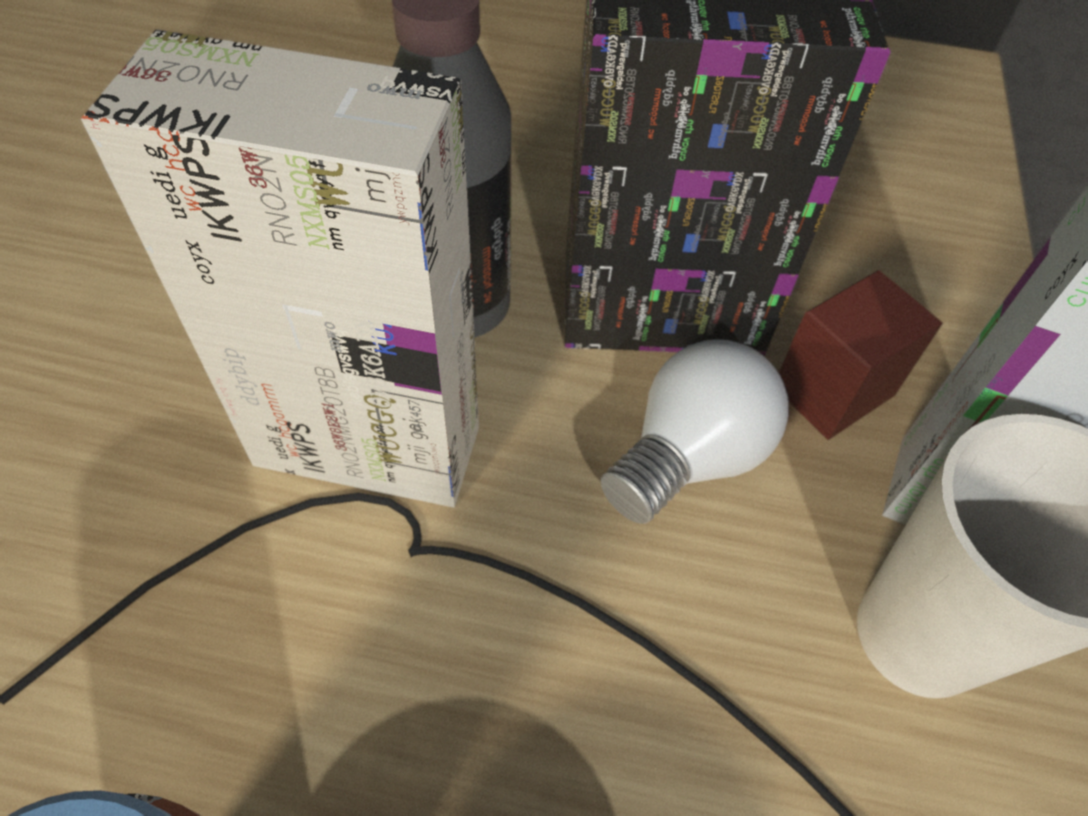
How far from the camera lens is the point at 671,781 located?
0.292 meters

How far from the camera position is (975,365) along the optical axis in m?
0.301

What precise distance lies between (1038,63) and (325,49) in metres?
1.998

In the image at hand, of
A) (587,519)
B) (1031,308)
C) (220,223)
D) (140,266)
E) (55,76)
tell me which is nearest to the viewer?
(220,223)

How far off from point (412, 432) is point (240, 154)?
122 mm

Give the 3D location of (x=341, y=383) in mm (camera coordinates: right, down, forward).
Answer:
(-70, -8, 288)

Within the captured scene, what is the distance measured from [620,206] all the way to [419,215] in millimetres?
129

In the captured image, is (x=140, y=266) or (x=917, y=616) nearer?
(x=917, y=616)

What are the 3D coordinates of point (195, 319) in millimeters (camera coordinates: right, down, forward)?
(-114, -29, 275)

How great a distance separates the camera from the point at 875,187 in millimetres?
472

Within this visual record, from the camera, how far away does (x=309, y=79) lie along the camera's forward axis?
0.733ft

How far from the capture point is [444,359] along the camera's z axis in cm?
27.5

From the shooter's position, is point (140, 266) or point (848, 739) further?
point (140, 266)

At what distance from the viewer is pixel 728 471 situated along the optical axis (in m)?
0.332

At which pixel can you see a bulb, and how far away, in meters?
(699, 426), 0.320 meters

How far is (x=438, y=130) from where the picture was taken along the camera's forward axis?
0.215 meters

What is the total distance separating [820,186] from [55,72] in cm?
45.6

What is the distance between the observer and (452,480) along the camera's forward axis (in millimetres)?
332
